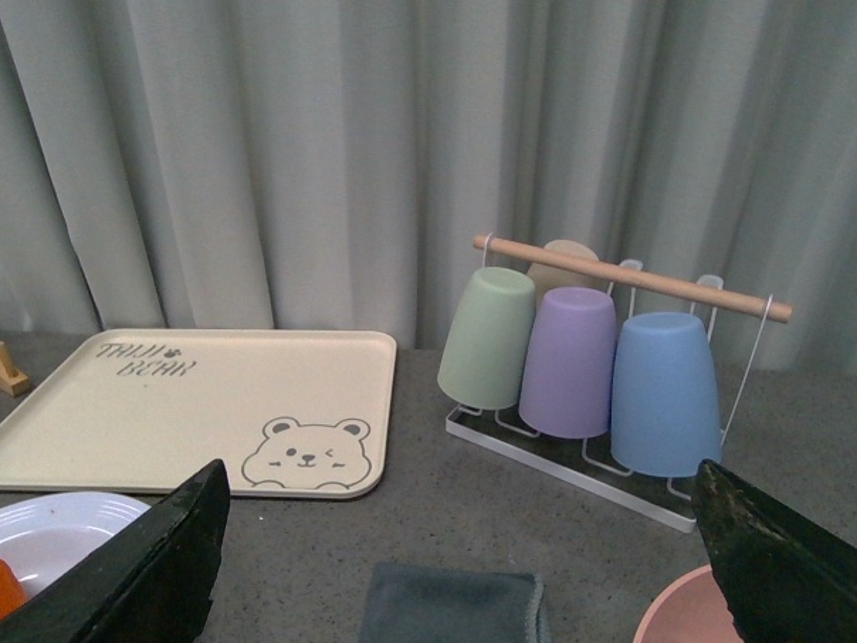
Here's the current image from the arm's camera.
**Question:** Which one's closer to the fingers, the grey cloth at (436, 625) or the cup rack at (583, 464)?
a) the cup rack b) the grey cloth
**Answer:** b

**Question:** gripper cam: up or down to line up with the plate at (41, 535)?
a) up b) down
**Answer:** b

**Question:** If the hand keeps moving straight where it points, how far until the fingertips are level with the plate at (41, 535)?
a) 699 millimeters b) 316 millimeters c) 212 millimeters d) 470 millimeters
**Answer:** c

**Question:** The gripper needs to line up with the plate at (41, 535); what side-to-side move does that take?
a) 277 millimeters right b) 277 millimeters left
**Answer:** b

